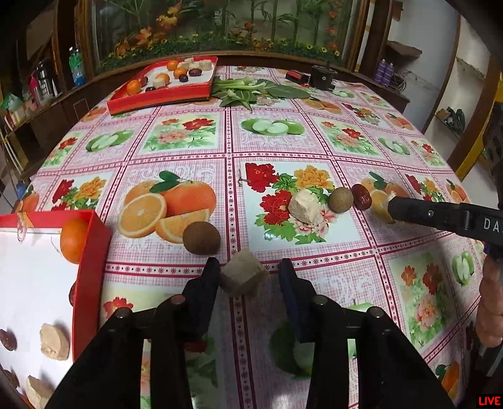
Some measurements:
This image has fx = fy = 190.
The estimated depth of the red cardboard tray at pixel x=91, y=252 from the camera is 0.097 m.
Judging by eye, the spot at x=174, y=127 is 0.233 m from the camera.
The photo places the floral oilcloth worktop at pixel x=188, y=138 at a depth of 0.214 m.
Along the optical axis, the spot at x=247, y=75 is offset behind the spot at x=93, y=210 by 0.302 m.
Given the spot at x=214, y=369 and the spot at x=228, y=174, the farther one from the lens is the spot at x=228, y=174.
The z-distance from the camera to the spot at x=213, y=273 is 0.104 m.
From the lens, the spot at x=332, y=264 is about 0.135 m away.
